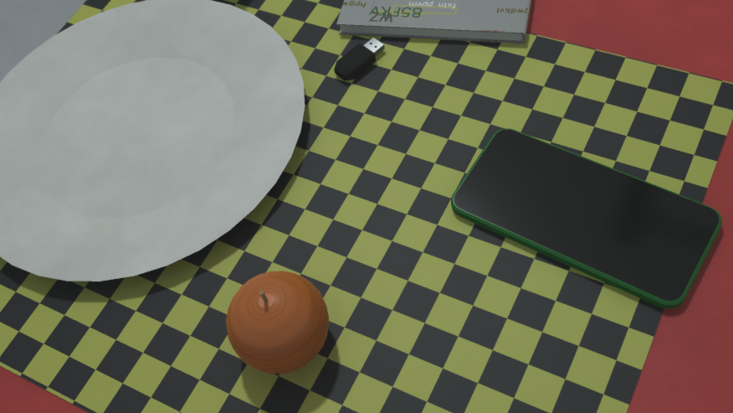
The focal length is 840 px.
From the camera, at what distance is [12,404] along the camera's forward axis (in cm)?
52.5

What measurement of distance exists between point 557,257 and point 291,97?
0.224 m

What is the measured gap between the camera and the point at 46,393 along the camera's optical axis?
0.526 metres

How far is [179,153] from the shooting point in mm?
610

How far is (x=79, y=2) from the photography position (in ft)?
6.809

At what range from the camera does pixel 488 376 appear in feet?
1.597

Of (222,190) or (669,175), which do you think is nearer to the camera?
(669,175)

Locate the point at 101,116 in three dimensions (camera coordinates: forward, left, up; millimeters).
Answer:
(642, 202, 68)

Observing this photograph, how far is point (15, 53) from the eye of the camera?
6.591ft

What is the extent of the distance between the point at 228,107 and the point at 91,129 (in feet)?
0.351

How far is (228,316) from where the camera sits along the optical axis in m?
0.484

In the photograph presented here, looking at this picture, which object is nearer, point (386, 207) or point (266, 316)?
point (266, 316)

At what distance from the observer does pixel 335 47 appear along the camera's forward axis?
649mm

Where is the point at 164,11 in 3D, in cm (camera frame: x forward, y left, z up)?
(68.2, 16.4, 15.8)

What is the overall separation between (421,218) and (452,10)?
0.179m

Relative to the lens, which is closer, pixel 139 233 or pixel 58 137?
pixel 139 233

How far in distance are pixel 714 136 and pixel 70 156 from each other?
0.454 metres
